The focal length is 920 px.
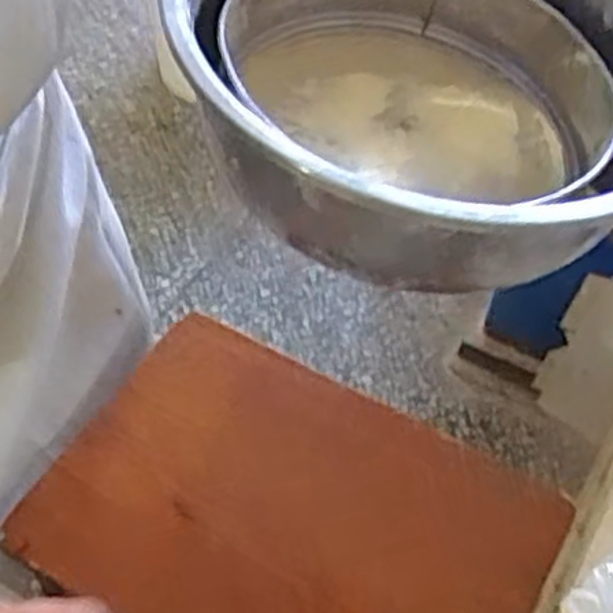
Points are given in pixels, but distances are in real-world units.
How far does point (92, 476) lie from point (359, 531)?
0.211 m

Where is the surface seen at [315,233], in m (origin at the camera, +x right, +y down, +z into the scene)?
(0.003, -0.028, 0.352)

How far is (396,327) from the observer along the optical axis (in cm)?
140.2

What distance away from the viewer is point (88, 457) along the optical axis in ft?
2.376

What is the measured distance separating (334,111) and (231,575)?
1.214 ft

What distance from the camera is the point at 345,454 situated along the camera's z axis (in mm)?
731

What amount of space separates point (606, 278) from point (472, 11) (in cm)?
73.6

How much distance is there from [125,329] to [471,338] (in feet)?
2.304

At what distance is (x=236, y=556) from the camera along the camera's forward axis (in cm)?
66.9

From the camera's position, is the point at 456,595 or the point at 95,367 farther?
the point at 95,367

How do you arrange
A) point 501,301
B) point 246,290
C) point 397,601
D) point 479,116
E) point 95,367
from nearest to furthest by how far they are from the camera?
point 479,116 < point 397,601 < point 95,367 < point 501,301 < point 246,290

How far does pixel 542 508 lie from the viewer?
705mm

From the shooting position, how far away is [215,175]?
5.209 ft

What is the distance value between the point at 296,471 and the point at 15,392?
0.220 m

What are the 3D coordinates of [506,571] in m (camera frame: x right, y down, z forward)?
(0.147, 0.194, 0.676)

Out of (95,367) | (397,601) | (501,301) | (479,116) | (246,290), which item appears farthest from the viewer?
(246,290)

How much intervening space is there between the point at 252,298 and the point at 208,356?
0.667 metres

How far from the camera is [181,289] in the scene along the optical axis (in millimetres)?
1444

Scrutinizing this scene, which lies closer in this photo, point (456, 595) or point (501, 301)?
point (456, 595)

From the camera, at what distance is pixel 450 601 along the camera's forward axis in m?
0.662

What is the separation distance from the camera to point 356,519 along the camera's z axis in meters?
0.698

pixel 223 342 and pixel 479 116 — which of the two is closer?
pixel 479 116

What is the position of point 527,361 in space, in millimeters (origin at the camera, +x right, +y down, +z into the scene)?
(308, 78, 1294)
